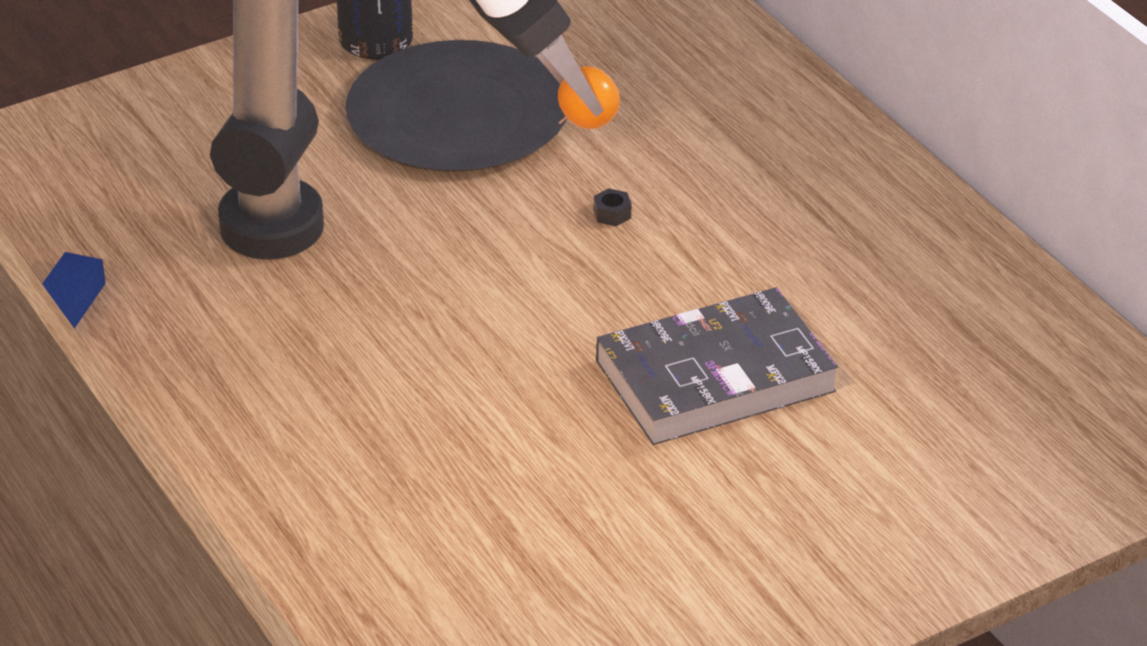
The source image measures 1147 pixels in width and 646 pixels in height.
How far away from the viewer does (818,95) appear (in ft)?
11.004

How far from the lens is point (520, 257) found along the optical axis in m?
3.118

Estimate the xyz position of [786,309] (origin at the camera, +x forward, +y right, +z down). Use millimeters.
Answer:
(2998, 223, -14)

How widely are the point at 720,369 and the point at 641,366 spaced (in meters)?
0.080

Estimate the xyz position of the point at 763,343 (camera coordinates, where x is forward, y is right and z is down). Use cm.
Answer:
(295.5, 19.6, 2.2)

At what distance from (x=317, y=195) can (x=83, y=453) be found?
2.184ft

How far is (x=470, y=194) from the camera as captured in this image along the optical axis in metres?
3.205

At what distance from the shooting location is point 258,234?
3.093 meters

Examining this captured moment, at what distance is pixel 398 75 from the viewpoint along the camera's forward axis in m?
3.366

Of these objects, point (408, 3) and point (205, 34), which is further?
point (205, 34)

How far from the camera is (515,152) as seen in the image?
10.638 ft

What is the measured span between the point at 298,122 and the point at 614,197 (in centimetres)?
36.6

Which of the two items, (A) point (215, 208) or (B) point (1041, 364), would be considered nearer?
(B) point (1041, 364)

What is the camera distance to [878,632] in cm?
268.5

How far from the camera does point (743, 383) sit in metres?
2.907

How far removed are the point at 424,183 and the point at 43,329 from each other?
774 millimetres

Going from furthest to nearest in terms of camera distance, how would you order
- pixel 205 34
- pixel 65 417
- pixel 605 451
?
pixel 205 34 > pixel 605 451 > pixel 65 417

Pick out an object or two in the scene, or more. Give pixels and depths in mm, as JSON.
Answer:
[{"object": "plate", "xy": [455, 105], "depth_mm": 3330}]
